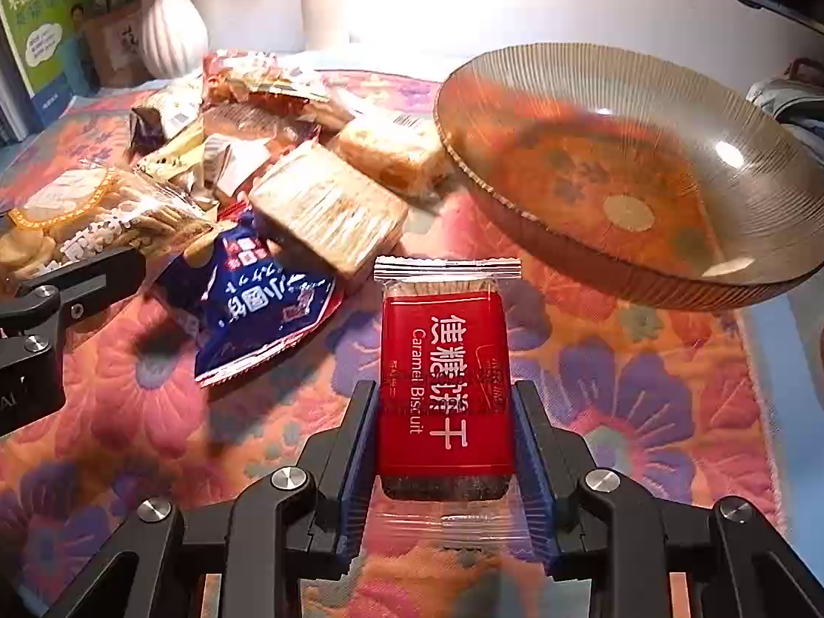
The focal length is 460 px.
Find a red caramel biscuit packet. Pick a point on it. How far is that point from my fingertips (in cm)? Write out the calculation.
Where the fingertips would meet: at (443, 402), depth ≈ 12.9 cm
Red caramel biscuit packet: at (445, 425), depth ≈ 11.0 cm
Ahead = object depth - fingertip depth = 11.0 - 12.9 = -1.9 cm
Right of the fingertips ≈ 0.0 cm
Down from the fingertips ≈ 0.1 cm
Straight-line distance = √(ahead² + right² + down²) = √((-1.9)² + 0.0² + 0.1²) = 1.9 cm
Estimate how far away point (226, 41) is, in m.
0.521
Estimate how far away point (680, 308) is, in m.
0.189
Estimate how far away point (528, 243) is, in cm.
20.6
